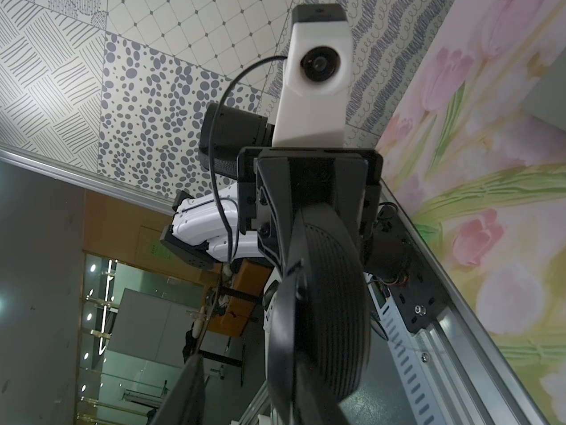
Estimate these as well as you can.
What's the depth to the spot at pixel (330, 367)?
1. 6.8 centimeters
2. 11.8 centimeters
2
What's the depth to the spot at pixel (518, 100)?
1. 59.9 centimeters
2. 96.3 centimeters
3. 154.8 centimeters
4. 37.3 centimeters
4
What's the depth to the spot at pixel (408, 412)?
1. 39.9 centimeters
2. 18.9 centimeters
1
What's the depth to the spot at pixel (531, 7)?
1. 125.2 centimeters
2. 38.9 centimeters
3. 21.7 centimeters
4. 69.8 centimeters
2
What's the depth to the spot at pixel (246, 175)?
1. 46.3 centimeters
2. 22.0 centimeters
2
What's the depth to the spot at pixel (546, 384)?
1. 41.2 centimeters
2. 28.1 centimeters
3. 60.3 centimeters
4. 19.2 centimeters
2
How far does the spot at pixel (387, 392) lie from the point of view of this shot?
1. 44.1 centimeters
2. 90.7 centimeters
1
